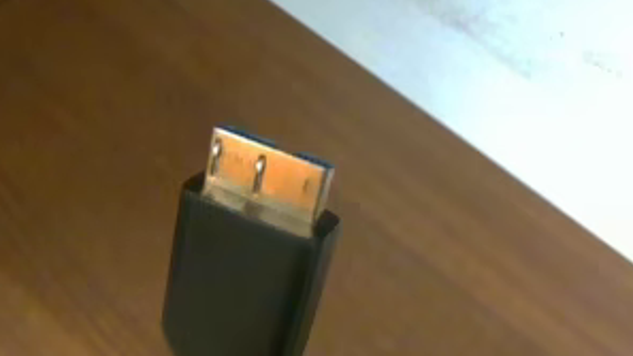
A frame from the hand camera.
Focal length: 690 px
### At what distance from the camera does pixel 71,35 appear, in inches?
Approximately 27.8in

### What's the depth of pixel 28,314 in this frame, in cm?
Approximately 55.5cm

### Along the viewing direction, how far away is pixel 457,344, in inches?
Approximately 25.6in

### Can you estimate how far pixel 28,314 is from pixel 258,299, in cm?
Approximately 54.0cm

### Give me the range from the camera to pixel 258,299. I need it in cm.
Approximately 8.0cm

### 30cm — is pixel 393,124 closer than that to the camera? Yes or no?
No

